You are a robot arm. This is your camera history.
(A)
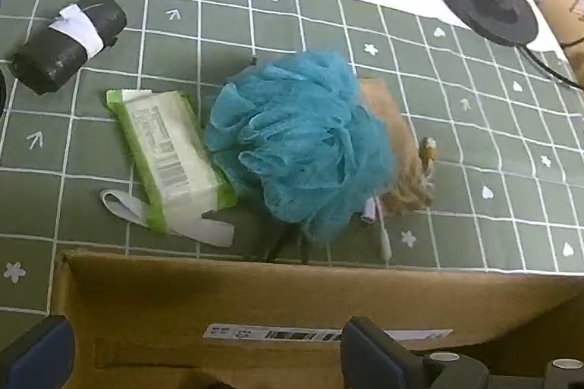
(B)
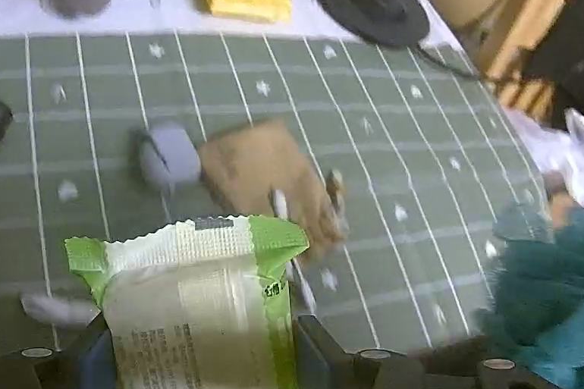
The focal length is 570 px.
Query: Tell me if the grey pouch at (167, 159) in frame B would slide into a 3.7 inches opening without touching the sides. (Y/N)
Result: Y
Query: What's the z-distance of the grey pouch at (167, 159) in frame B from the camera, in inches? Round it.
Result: Estimated at 17 inches.
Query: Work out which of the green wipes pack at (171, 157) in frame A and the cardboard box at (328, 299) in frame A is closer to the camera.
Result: Going with the cardboard box.
